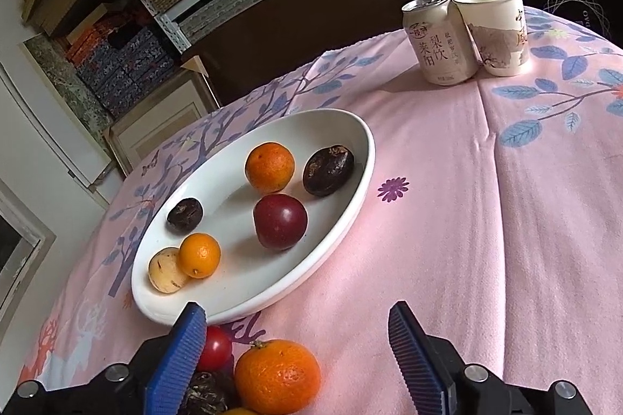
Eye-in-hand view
What gripper opening do I need for the small red fruit located at [279, 216]?
1. 1.9 cm
2. 3.8 cm
3. 7.8 cm
4. 0.9 cm
-> 2
